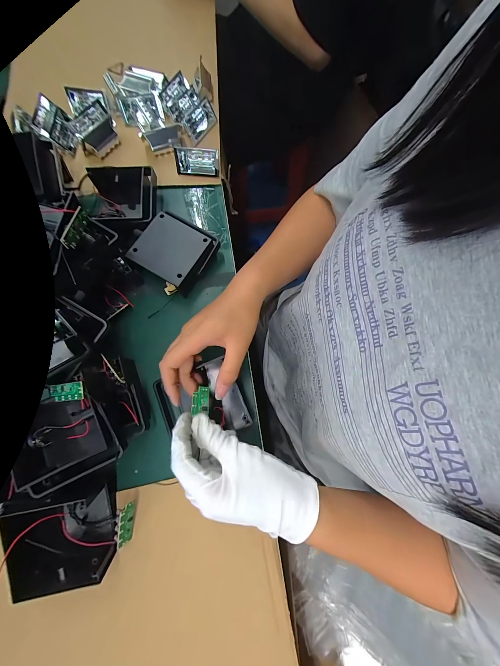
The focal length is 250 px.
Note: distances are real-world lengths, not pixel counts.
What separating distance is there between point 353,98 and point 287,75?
34.8cm

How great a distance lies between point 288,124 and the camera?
0.90 meters

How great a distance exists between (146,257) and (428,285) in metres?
0.31

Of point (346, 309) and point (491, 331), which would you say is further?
point (346, 309)

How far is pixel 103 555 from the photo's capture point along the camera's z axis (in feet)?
0.88

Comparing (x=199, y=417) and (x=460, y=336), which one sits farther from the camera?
(x=199, y=417)

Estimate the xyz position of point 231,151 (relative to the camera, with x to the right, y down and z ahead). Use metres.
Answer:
(-0.071, -0.712, 0.988)

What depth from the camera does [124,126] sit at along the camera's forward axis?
420 mm

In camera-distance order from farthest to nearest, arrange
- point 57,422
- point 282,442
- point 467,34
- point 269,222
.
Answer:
point 269,222 → point 282,442 → point 57,422 → point 467,34

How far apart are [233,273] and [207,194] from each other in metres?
0.14

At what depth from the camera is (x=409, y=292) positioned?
184 millimetres

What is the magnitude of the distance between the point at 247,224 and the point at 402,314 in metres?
1.03

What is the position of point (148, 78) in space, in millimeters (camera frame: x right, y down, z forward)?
(-167, -418, 414)

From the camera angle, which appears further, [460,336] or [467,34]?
[467,34]

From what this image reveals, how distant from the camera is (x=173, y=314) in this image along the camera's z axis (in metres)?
0.35

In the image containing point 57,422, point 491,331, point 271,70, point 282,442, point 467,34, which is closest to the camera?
point 491,331

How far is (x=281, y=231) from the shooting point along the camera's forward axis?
0.33 m

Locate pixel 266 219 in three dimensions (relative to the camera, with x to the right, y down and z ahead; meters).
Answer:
(0.073, -0.504, 1.122)

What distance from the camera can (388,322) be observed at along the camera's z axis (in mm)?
194

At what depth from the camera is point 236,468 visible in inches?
8.35

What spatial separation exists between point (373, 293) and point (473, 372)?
0.08m

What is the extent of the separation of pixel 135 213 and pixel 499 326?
44.9 cm

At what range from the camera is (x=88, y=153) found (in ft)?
1.31
